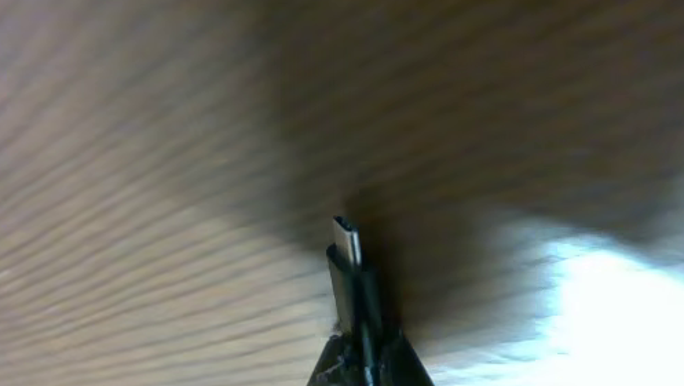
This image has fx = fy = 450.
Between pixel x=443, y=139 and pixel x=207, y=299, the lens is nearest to pixel x=443, y=139.
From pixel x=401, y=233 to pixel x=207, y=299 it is 54 mm.
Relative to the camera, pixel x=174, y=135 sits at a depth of 88 mm.
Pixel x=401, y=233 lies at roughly 81 mm from the camera.
